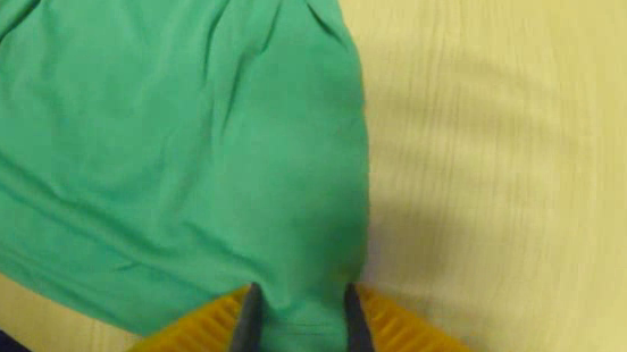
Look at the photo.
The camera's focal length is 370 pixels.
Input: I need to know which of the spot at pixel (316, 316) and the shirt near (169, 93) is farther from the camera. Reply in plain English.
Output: As for the spot at pixel (316, 316) and the shirt near (169, 93), the farther away is the shirt near (169, 93).
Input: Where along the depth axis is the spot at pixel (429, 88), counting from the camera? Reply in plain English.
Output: The spot at pixel (429, 88) is at a depth of 0.164 metres.
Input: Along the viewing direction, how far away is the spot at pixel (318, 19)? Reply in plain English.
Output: From the look of it, the spot at pixel (318, 19) is 0.174 metres from the camera.
